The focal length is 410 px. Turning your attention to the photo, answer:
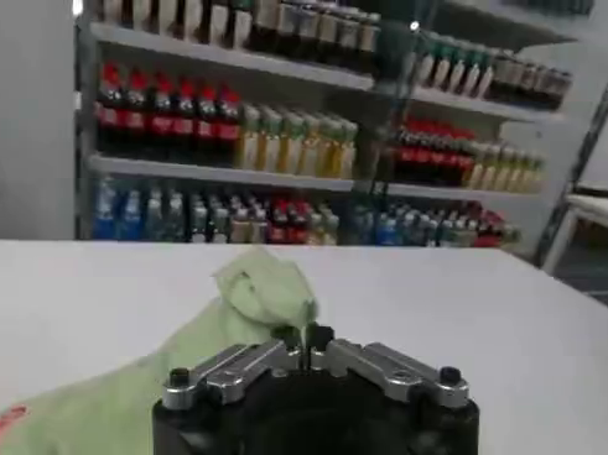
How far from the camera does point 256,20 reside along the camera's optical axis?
48.78 inches

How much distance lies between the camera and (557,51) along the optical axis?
7.158 ft

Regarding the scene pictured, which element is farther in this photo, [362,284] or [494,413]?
[362,284]

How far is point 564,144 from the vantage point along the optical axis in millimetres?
2496

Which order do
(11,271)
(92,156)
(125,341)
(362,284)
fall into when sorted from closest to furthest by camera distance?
(125,341) < (11,271) < (362,284) < (92,156)

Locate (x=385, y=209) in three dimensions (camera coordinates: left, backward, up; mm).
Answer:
(-347, -1782, 76)

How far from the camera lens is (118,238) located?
1267 millimetres

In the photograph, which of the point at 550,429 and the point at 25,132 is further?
the point at 25,132

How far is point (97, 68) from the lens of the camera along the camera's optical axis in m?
1.218

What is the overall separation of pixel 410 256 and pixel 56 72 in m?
1.506

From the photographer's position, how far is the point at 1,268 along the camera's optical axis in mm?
443

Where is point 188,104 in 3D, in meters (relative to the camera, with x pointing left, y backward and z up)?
(0.352, -1.227, 0.375)

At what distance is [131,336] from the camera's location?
38.7 centimetres

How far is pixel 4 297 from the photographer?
39.9 cm

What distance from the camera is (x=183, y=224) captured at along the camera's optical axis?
53.85 inches

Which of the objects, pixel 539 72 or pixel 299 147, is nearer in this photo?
pixel 299 147

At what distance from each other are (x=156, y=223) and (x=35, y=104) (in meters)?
0.764

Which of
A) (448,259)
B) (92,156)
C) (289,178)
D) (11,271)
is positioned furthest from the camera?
(289,178)

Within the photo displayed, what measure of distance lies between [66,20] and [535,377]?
175.9cm

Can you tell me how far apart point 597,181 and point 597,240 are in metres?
0.778

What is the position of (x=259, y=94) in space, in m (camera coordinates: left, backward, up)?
(0.180, -1.624, 0.529)

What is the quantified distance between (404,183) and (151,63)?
1.016 metres

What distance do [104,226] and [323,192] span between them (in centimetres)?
85.0
